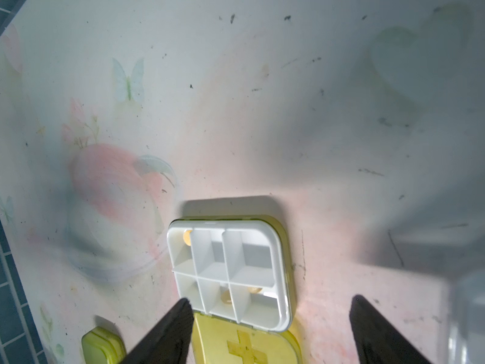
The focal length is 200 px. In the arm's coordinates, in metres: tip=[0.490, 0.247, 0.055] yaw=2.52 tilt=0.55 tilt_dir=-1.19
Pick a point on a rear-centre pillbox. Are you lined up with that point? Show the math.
Rear-centre pillbox: pixel (230, 267)
Spot straight below the gripper: (293, 264)
Offset right in the picture ≈ -0.041 m
Offset up in the picture ≈ -0.008 m
Picture right, in the arm's axes = (cos(yaw), sin(yaw)) = (cos(2.52), sin(2.52)) = (-0.813, 0.582)
Picture up, in the arm's axes = (-sin(yaw), cos(yaw)) = (-0.582, -0.813)
Move = offset right × picture right + offset up × picture up = -0.041 × (-0.813, 0.582) + (-0.008) × (-0.582, -0.813) = (0.038, -0.017) m
Goal = tip + move = (0.490, 0.247) + (0.038, -0.017) = (0.528, 0.230) m
Distance to move = √(0.038² + (-0.017)²) = 0.042 m
Lined up (within 0.02 m)? 0.042 ≥ 0.02, so no
